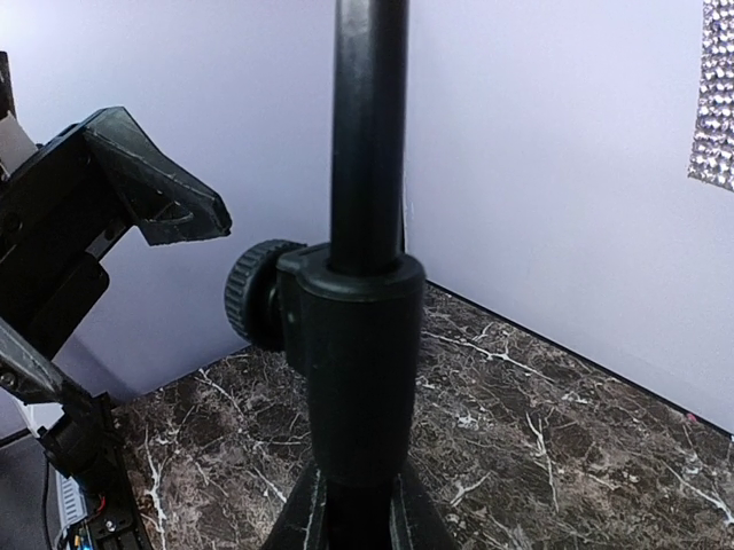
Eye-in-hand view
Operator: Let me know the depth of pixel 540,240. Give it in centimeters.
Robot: 63 cm
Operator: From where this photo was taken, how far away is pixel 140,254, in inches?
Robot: 24 in
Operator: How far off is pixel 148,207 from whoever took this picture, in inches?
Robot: 6 in
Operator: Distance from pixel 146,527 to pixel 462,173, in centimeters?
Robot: 75 cm
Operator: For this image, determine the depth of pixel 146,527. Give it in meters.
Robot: 0.06 m
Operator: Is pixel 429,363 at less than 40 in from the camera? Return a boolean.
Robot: true
